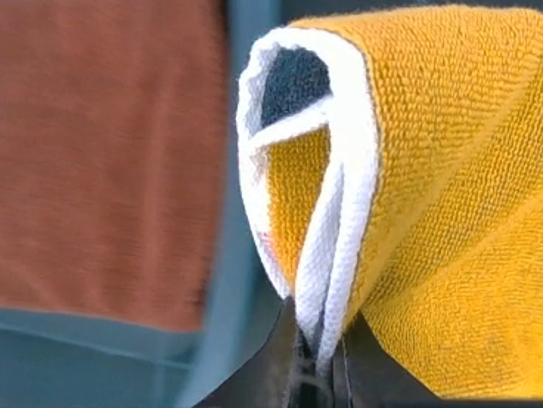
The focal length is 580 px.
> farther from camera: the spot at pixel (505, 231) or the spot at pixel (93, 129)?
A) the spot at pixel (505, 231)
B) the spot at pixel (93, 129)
B
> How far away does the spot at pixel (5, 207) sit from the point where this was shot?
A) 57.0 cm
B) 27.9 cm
B
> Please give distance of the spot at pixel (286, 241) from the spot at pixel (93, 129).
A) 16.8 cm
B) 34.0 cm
A
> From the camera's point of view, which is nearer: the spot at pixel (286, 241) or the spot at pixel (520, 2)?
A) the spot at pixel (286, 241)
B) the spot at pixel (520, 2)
A
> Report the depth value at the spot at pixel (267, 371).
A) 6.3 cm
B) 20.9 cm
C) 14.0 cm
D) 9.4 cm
D
